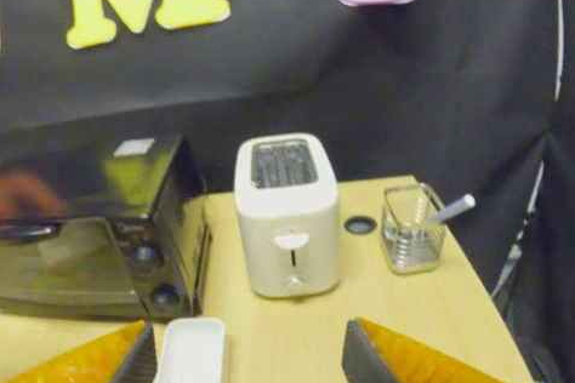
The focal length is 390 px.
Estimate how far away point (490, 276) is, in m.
0.935
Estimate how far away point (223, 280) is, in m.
0.552
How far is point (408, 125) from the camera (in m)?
0.761
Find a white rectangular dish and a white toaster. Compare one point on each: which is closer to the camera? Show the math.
White rectangular dish: at (191, 371), depth ~ 39.8 cm
White toaster: at (283, 189), depth ~ 46.0 cm
Depths: 39.8 < 46.0
Answer: white rectangular dish
